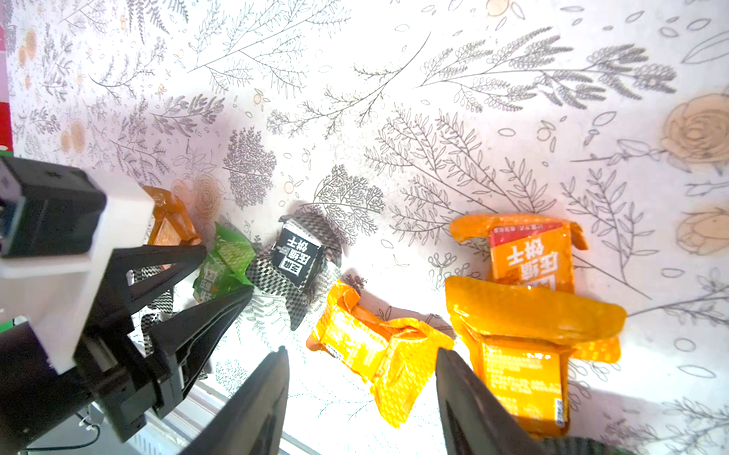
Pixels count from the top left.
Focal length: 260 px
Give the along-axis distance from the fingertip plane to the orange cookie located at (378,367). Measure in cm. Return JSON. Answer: {"value_cm": 4.5}
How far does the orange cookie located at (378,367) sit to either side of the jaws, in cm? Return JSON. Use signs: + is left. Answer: {"left_cm": -1.1}
